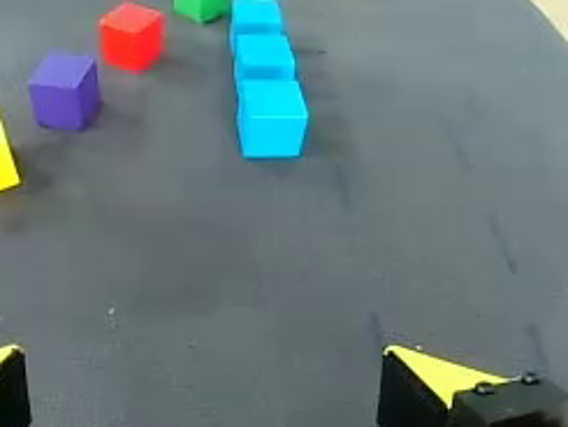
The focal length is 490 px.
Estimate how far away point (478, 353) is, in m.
0.185
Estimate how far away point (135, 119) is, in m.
0.274
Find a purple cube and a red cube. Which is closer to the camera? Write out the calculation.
Purple cube: pixel (63, 82), depth ≈ 24.4 cm
Red cube: pixel (130, 31), depth ≈ 28.2 cm
Depths: 24.4 < 28.2
Closer to the camera: purple cube
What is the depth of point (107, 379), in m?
0.174
